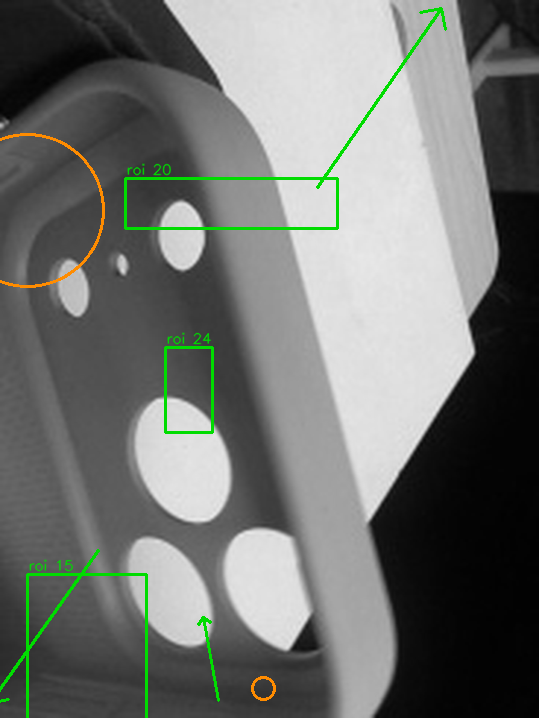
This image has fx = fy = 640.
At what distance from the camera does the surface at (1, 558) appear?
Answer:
9.1 centimetres
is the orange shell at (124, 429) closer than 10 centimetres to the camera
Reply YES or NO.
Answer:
YES
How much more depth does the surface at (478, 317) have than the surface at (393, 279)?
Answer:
113.5 centimetres
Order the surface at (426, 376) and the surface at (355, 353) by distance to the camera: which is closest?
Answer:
The surface at (355, 353)
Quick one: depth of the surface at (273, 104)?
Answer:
31.0 centimetres
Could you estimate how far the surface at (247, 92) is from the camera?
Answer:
29.7 centimetres
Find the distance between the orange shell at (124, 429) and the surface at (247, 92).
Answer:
25.4 centimetres
